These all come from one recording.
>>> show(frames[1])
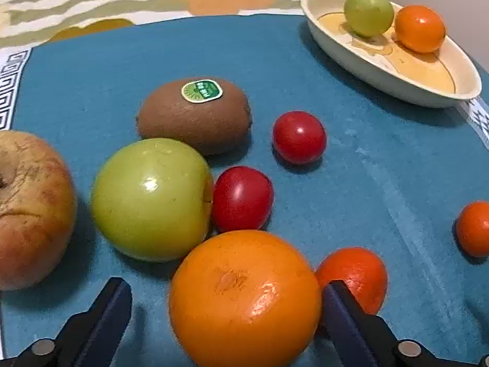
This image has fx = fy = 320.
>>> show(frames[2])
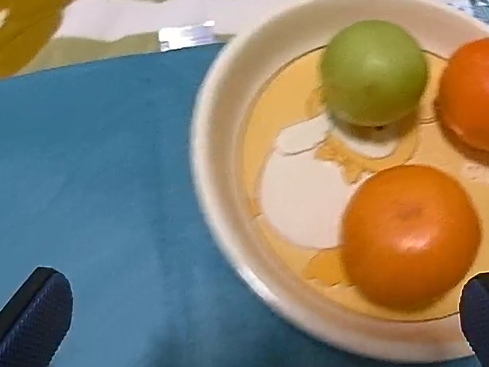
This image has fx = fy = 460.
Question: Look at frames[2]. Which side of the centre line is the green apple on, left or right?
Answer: right

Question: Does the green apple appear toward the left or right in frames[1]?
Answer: left

